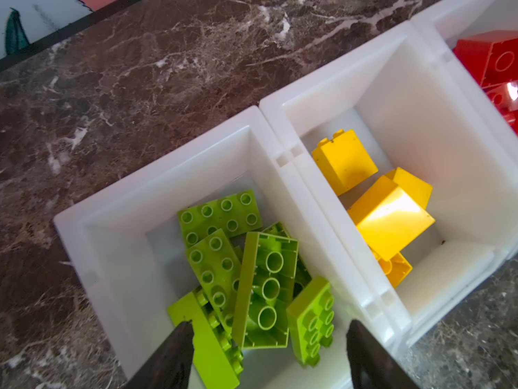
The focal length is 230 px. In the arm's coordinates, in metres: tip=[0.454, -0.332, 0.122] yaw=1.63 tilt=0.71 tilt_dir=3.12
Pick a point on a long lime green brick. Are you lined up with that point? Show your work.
Long lime green brick: at (218, 358)
Spot straight below the gripper: (259, 309)
Error right in the picture ~ -0.026 m
Error up in the picture ~ -0.030 m
Picture right, in the arm's axes = (cos(yaw), sin(yaw)) = (cos(1.63), sin(1.63)) = (-0.059, 0.998)
Picture up, in the arm's axes = (-sin(yaw), cos(yaw)) = (-0.998, -0.059)
Move = error right * picture right + error up * picture up = -0.026 * (-0.059, 0.998) + (-0.030) * (-0.998, -0.059) = (0.031, -0.024) m
Goal = tip + move = (0.454, -0.332) + (0.031, -0.024) = (0.485, -0.356) m
Distance to move = sqrt(0.031**2 + (-0.024)**2) = 0.039 m
Lined up (within 0.02 m)? 0.039 >= 0.02, so no
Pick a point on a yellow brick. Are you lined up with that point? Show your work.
Yellow brick: at (342, 159)
Spot straight below the gripper: (259, 309)
Error right in the picture ~ 0.064 m
Error up in the picture ~ 0.098 m
Picture right, in the arm's axes = (cos(yaw), sin(yaw)) = (cos(1.63), sin(1.63)) = (-0.059, 0.998)
Picture up, in the arm's axes = (-sin(yaw), cos(yaw)) = (-0.998, -0.059)
Move = error right * picture right + error up * picture up = 0.064 * (-0.059, 0.998) + 0.098 * (-0.998, -0.059) = (-0.102, 0.058) m
Goal = tip + move = (0.454, -0.332) + (-0.102, 0.058) = (0.352, -0.274) m
Distance to move = sqrt((-0.102)**2 + 0.058**2) = 0.117 m
Lined up (within 0.02 m)? 0.117 >= 0.02, so no
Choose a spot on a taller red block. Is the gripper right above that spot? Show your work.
Taller red block: at (494, 54)
Spot straight below the gripper: (259, 309)
Error right in the picture ~ 0.179 m
Error up in the picture ~ 0.171 m
Picture right, in the arm's axes = (cos(yaw), sin(yaw)) = (cos(1.63), sin(1.63)) = (-0.059, 0.998)
Picture up, in the arm's axes = (-sin(yaw), cos(yaw)) = (-0.998, -0.059)
Move = error right * picture right + error up * picture up = 0.179 * (-0.059, 0.998) + 0.171 * (-0.998, -0.059) = (-0.181, 0.169) m
Goal = tip + move = (0.454, -0.332) + (-0.181, 0.169) = (0.273, -0.163) m
Distance to move = sqrt((-0.181)**2 + 0.169**2) = 0.248 m
Lined up (within 0.02 m)? 0.248 >= 0.02, so no
